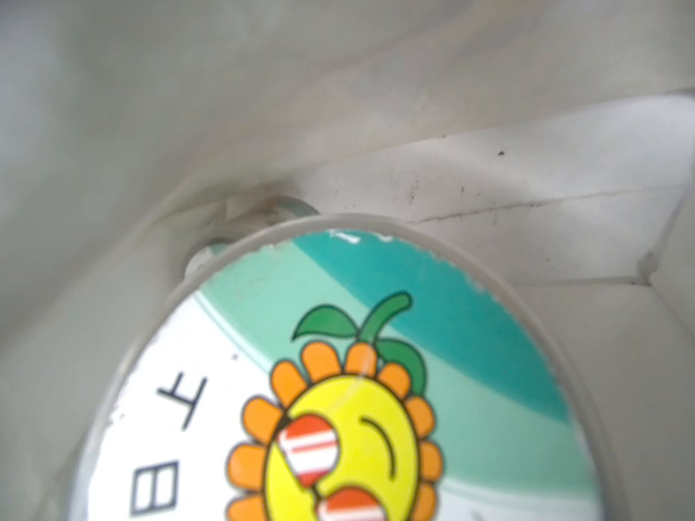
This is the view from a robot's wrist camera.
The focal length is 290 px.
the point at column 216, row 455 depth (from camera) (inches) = 2.8
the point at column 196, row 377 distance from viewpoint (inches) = 3.2
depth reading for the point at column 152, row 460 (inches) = 2.9
